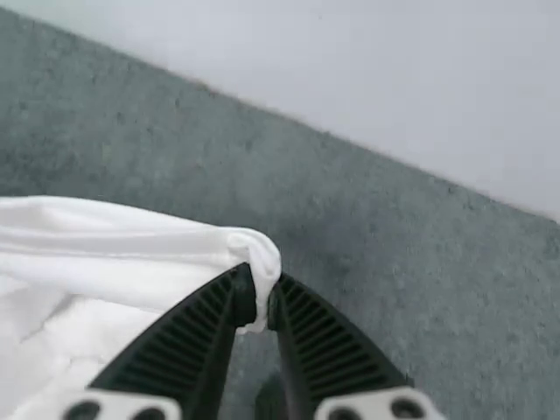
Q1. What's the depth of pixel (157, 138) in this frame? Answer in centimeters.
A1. 36.4 cm

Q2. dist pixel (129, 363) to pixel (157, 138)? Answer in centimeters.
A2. 30.7 cm

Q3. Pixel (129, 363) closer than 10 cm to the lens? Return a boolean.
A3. true

